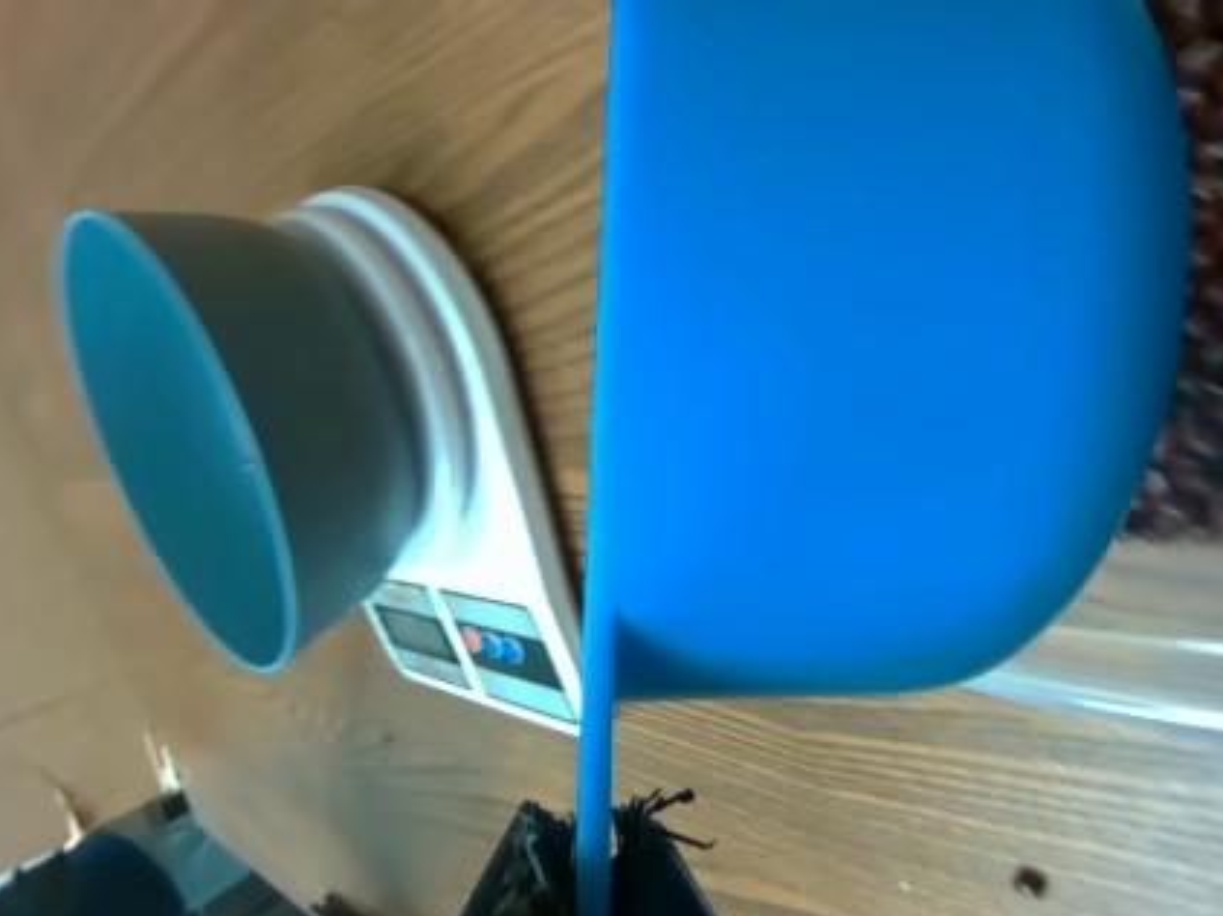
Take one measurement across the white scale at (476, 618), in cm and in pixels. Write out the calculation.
True span ≈ 21.6 cm
Opposite edges: (375, 192), (495, 709)
Span in pixels = √((495 − 375)² + (709 − 192)²) = 531 px
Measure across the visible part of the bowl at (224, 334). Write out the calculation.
True span ≈ 13.5 cm
Opposite edges: (161, 213), (342, 612)
Span in pixels = √((342 − 161)² + (612 − 213)²) = 438 px
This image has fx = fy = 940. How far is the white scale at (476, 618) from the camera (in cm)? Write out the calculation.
Depth = focal length × true span / span in pixels = 940 × 21.6 / 531 = 38.2 cm
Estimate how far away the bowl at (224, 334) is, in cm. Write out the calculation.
Depth = focal length × true span / span in pixels = 940 × 13.5 / 438 = 29.0 cm
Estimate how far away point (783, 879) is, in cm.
33.2
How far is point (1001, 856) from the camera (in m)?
0.26
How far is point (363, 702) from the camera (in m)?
0.57
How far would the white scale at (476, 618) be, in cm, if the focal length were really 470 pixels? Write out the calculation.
Depth = focal length × true span / span in pixels = 470 × 21.6 / 531 = 19.1 cm
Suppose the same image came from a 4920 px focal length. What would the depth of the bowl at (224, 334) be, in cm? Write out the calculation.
Depth = focal length × true span / span in pixels = 4920 × 13.5 / 438 = 151.6 cm
